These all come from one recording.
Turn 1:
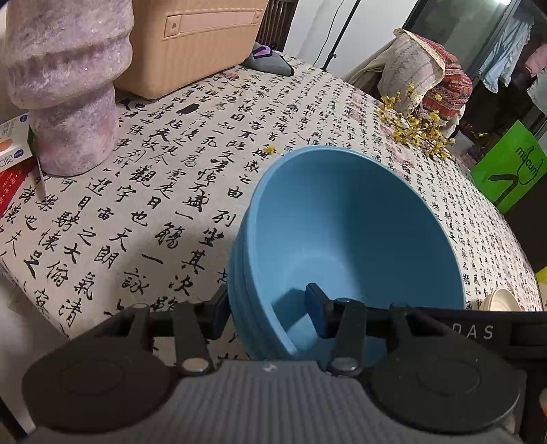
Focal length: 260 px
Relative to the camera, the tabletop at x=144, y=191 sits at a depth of 23.9 cm.
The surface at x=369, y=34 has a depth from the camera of 132.0 cm.
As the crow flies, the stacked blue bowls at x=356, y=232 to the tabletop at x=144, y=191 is 20.6 cm.
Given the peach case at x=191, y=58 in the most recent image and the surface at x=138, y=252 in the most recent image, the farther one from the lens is the peach case at x=191, y=58 in the most recent image.
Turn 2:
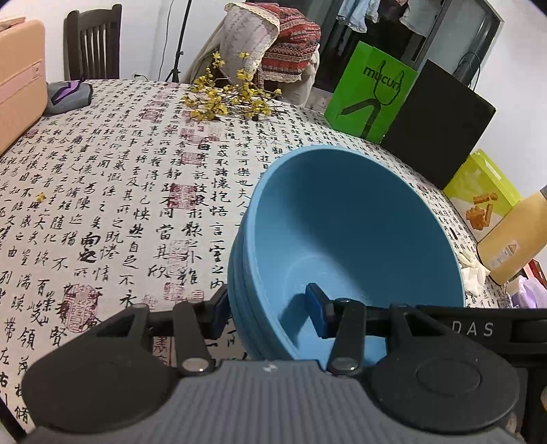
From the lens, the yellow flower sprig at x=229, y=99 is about 53.7 cm away.
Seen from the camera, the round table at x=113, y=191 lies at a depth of 31.1 cm.
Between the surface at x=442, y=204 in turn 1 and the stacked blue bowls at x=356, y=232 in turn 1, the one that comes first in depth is the stacked blue bowls at x=356, y=232 in turn 1.
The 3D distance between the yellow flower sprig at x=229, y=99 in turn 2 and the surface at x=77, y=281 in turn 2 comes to 49.3 cm.
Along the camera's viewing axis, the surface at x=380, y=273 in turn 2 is 18.1 cm out.
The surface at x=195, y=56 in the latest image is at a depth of 146.1 cm.
